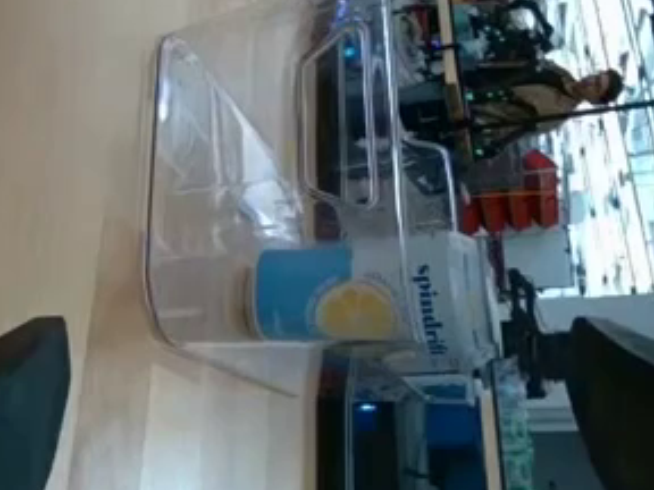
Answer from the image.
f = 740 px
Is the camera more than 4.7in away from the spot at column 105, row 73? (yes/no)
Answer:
Yes
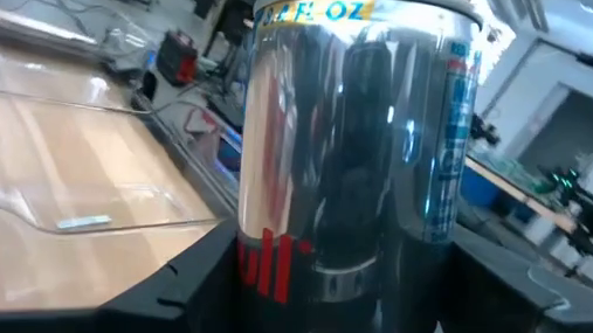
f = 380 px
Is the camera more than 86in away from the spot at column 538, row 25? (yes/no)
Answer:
Yes
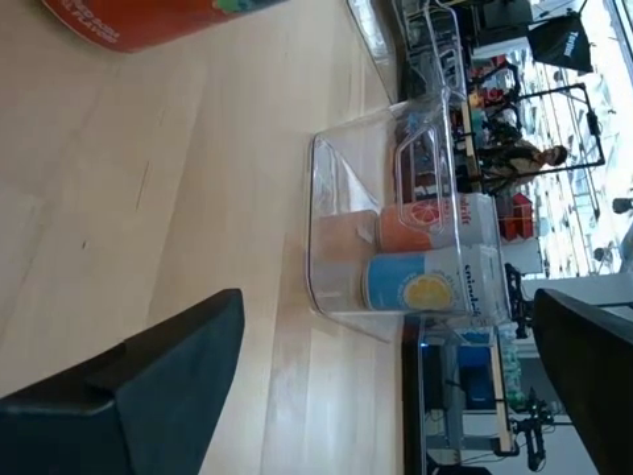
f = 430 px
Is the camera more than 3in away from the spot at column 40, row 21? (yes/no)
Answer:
Yes
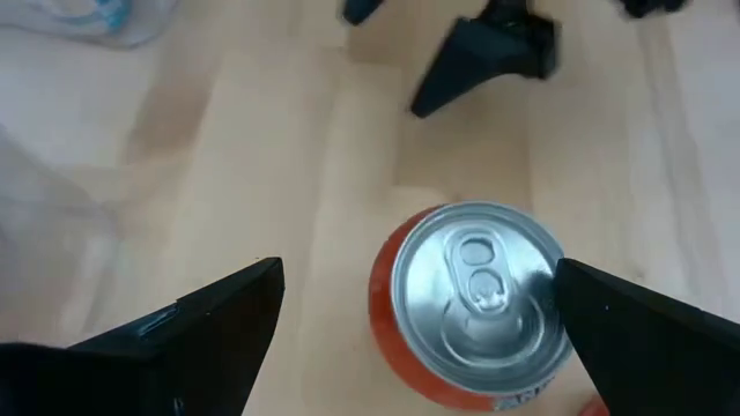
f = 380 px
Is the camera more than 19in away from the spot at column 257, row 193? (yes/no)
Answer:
No
